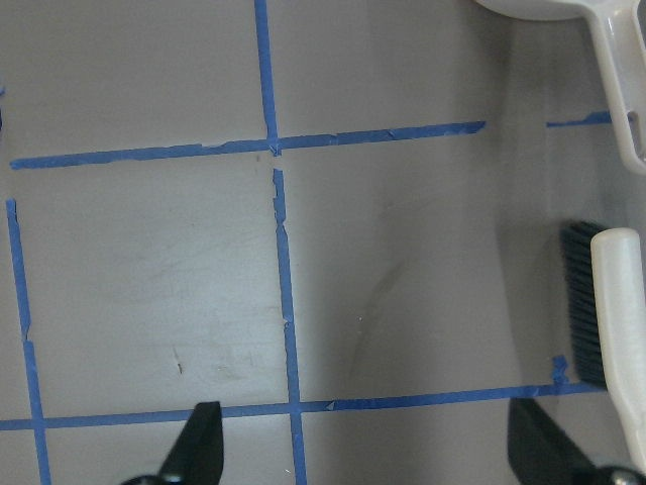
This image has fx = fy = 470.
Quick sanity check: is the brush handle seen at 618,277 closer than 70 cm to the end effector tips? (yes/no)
yes
